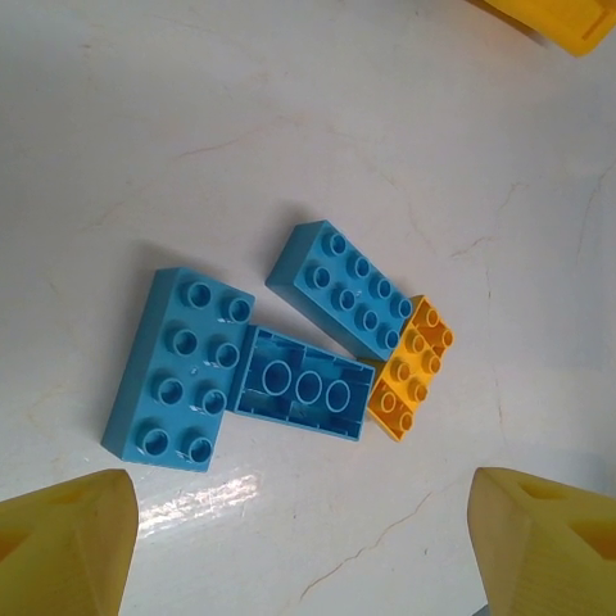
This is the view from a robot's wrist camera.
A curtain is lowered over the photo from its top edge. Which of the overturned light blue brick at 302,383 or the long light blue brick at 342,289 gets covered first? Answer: the long light blue brick
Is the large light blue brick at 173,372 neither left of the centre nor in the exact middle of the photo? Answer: no
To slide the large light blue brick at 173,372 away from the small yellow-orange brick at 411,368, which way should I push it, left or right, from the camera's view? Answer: left
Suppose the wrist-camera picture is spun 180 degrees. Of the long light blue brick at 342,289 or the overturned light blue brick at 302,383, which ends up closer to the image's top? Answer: the overturned light blue brick
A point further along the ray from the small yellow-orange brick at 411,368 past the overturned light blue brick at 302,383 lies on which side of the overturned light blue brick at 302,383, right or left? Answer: left
